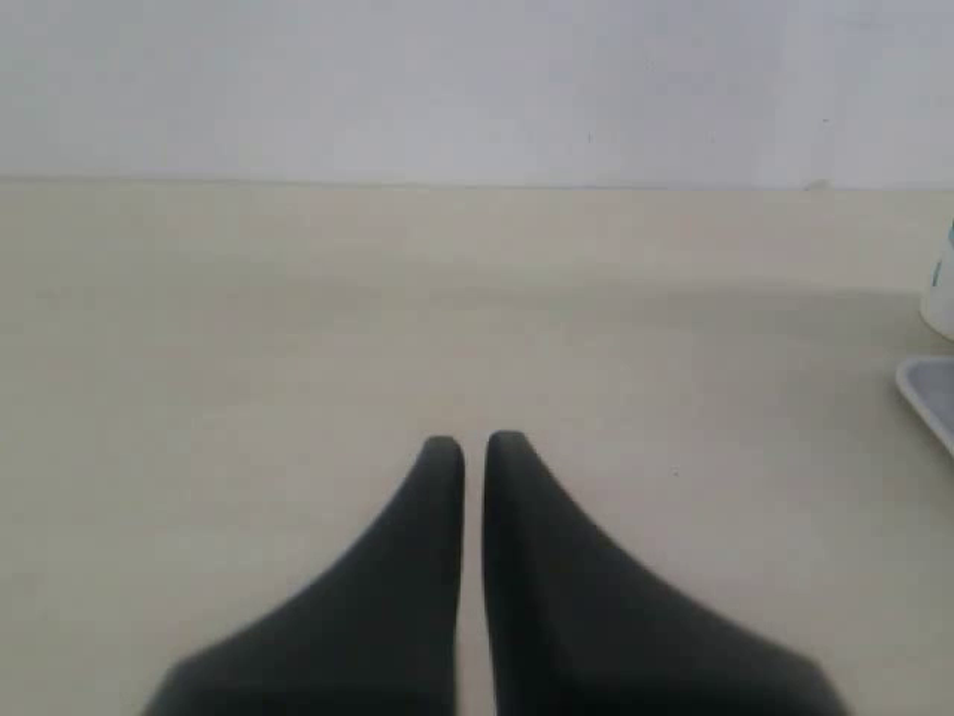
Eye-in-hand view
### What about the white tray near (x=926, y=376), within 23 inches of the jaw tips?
Yes

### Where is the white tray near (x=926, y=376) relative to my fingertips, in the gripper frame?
Right: 10.2 inches; down: 4.2 inches; forward: 11.4 inches

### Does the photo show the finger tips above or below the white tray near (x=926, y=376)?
Below

